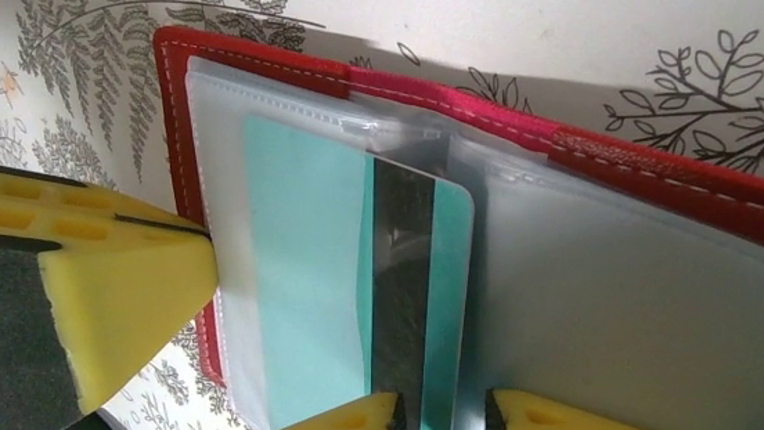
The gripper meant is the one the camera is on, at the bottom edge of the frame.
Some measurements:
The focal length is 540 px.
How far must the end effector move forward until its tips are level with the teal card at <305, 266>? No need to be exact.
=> 1in forward.
